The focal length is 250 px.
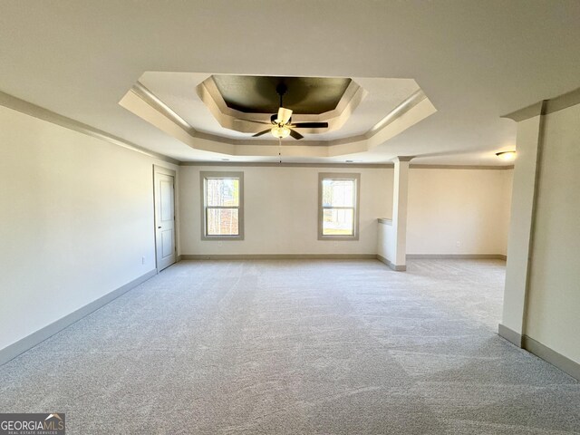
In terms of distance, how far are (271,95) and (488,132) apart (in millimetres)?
2941

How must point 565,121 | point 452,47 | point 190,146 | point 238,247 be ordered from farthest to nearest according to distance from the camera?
point 238,247 > point 190,146 > point 565,121 > point 452,47

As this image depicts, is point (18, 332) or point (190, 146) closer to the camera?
point (18, 332)

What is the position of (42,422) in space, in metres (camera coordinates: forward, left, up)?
(1.67, 1.64, -1.36)

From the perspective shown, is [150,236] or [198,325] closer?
[198,325]

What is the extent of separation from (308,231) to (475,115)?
423cm

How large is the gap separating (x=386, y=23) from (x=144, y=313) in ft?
12.6

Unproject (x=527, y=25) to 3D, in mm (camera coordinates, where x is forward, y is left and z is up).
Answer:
(1331, -1255, 1011)

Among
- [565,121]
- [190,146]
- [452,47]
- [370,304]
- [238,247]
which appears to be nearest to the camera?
[452,47]

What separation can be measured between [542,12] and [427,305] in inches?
132

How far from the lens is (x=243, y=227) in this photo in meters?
6.30

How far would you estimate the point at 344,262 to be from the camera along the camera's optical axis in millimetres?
6078

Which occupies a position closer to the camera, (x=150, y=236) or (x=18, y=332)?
(x=18, y=332)

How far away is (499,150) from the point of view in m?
4.51

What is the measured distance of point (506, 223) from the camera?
636 cm

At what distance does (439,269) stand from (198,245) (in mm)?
5625

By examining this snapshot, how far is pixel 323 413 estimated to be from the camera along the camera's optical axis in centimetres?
174

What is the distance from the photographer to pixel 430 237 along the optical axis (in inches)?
255

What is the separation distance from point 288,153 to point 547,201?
3964mm

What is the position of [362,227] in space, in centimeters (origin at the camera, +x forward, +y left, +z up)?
(642, -183, -27)

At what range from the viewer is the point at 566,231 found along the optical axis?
2219 millimetres

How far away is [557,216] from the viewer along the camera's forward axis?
2.29 m

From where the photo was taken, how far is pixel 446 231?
21.2 ft
